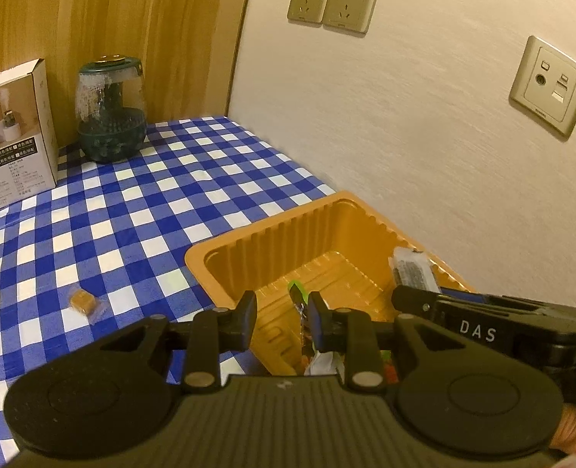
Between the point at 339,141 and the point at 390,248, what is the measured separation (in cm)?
20.7

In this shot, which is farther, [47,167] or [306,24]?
[306,24]

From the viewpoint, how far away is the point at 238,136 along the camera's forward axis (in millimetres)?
550

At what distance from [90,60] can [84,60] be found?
12 millimetres

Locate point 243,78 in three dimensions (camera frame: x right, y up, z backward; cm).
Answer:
(-9.7, 34.0, -55.5)

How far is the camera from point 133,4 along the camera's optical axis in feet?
1.061

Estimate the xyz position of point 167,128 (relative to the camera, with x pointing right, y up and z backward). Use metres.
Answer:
(-0.248, 0.218, -0.525)

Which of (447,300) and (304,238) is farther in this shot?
(304,238)

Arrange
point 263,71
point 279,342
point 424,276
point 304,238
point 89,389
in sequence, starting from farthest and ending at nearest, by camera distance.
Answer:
point 263,71 > point 304,238 > point 279,342 > point 424,276 > point 89,389

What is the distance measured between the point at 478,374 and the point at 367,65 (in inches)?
16.00

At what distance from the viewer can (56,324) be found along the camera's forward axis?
0.646ft

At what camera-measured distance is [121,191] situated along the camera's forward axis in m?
0.355

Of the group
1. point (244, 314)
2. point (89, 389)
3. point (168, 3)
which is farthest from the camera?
point (168, 3)

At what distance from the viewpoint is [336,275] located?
0.326 meters

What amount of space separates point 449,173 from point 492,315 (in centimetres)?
26.2

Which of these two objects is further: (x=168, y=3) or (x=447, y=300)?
(x=168, y=3)

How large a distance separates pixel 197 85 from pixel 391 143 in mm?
423

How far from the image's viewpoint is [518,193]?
0.252 metres

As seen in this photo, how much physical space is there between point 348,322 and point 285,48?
507 millimetres

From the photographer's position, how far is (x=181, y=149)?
47.2 cm

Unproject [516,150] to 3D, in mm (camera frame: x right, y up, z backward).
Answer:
(260, 93, -238)

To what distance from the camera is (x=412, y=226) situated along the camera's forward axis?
38.1cm

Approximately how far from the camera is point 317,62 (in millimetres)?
408
